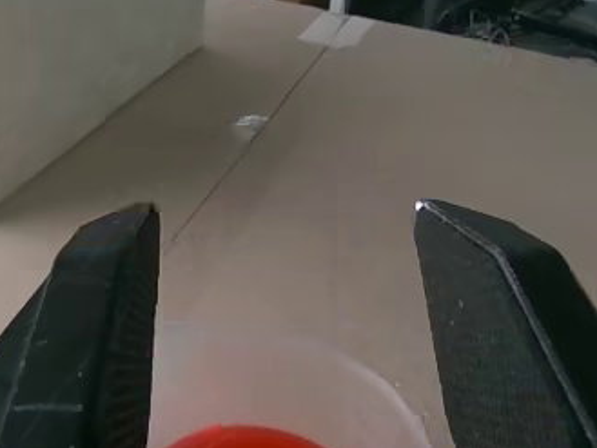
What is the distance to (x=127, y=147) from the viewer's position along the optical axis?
0.450 metres

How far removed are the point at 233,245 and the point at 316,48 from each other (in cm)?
29.5

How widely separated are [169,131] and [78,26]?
0.300 ft

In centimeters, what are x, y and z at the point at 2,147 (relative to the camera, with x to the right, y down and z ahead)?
(-16.1, -4.2, 37.7)

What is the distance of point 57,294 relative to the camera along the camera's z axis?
0.071m

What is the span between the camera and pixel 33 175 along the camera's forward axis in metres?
0.408

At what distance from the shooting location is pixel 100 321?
67 millimetres

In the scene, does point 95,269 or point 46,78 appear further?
point 46,78

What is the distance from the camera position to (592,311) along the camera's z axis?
0.072 meters

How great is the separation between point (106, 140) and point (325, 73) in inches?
8.12

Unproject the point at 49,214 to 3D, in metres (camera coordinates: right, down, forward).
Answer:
(-0.135, -0.005, 0.381)

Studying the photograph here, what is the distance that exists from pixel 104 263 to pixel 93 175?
14.14 inches

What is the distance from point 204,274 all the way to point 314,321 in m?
0.060

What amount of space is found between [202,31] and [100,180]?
0.228 m

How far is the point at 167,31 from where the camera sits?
0.533 metres

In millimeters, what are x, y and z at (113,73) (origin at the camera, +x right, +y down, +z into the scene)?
(-124, -102, 471)

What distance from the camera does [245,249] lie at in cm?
38.3

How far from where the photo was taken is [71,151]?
17.17 inches

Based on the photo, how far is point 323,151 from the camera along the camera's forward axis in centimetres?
48.0

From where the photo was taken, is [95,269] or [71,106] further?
[71,106]
